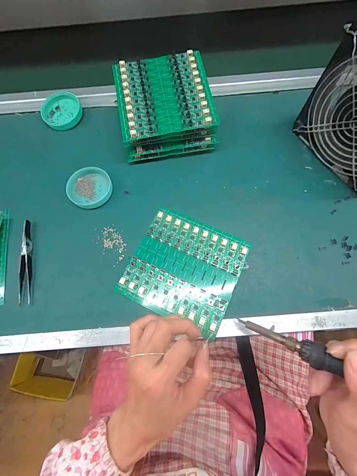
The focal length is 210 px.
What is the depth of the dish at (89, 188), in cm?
32.2
